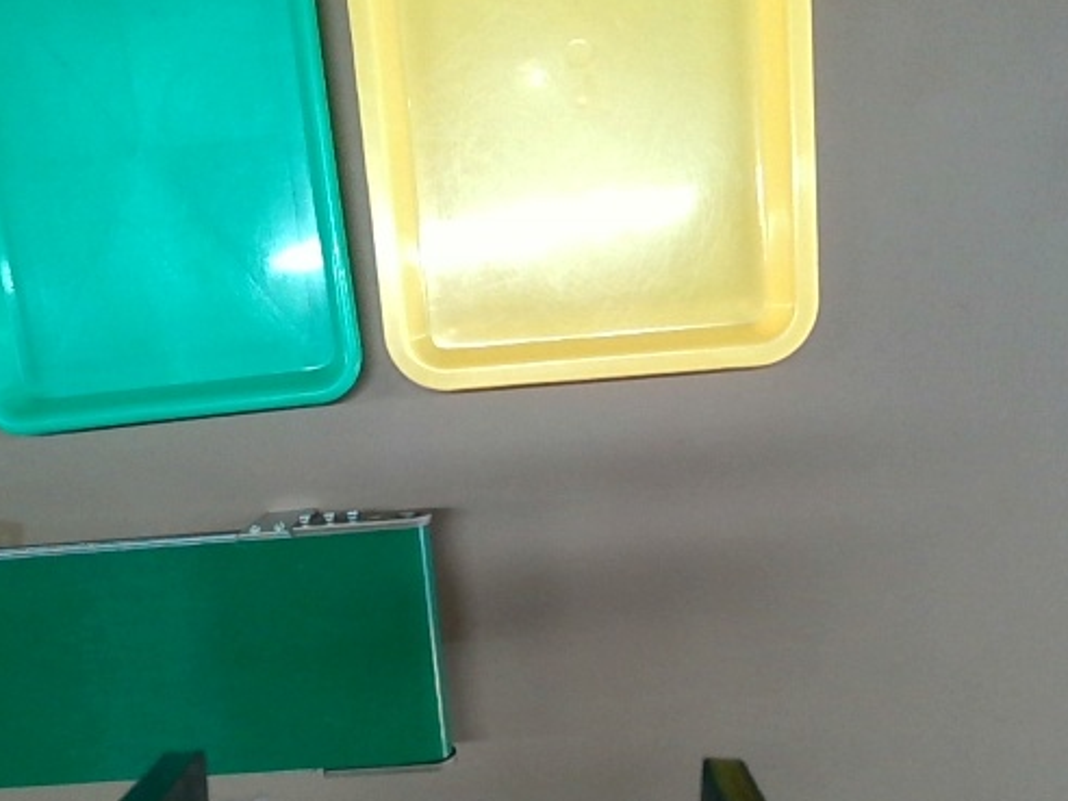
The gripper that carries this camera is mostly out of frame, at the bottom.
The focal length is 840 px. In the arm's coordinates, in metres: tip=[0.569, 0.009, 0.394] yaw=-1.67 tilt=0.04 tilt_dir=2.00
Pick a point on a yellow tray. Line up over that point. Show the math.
Yellow tray: at (591, 144)
Going straight down, the gripper lands at: (518, 479)
Offset right in the picture: about 0.048 m
Offset up in the picture: about 0.211 m
Picture right, in the arm's axes = (cos(yaw), sin(yaw)) = (cos(-1.67), sin(-1.67)) = (-0.099, -0.995)
Picture up, in the arm's axes = (-sin(yaw), cos(yaw)) = (0.995, -0.099)
Move = offset right * picture right + offset up * picture up = 0.048 * (-0.099, -0.995) + 0.211 * (0.995, -0.099) = (0.205, -0.069) m
Goal = tip + move = (0.569, 0.009) + (0.205, -0.069) = (0.774, -0.060) m
Distance to move = sqrt(0.205^2 + (-0.069)^2) = 0.216 m
Lined up before the move (within 0.02 m)? 0.216 >= 0.02, so no
